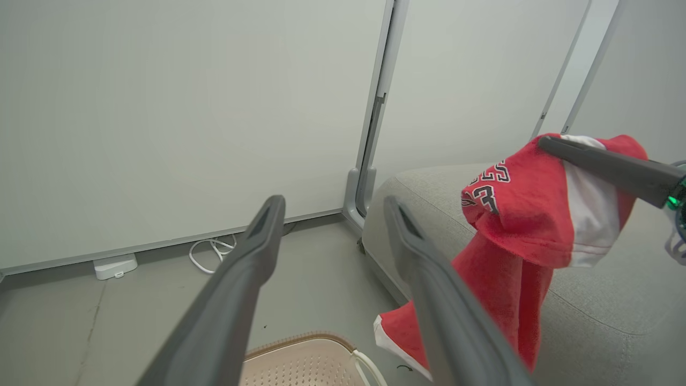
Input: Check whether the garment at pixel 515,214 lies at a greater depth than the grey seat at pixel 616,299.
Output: nope
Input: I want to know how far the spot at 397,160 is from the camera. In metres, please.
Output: 1.001 m
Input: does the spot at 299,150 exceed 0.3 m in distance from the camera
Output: yep
